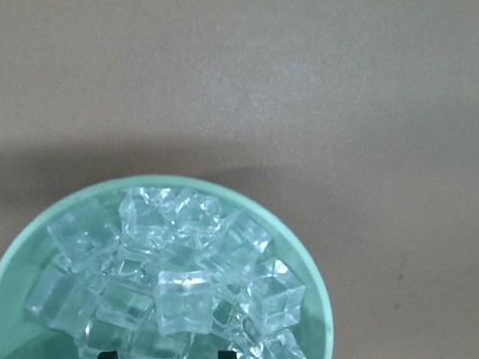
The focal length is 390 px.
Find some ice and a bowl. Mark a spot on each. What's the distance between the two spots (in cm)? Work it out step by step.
Ice: pixel (184, 298), depth ≈ 16.3 cm
Bowl: pixel (4, 288), depth ≈ 14.9 cm
Difference across the image ≈ 6.9 cm
Depth difference = 16.3 − 14.9 = 1.4 cm
Straight-line distance = √(difference across the image² + depth difference²) = √(6.9² + 1.4²) = 7.0 cm
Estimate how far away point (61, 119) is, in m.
0.177
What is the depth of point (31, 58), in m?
0.171
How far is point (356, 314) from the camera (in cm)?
20.1
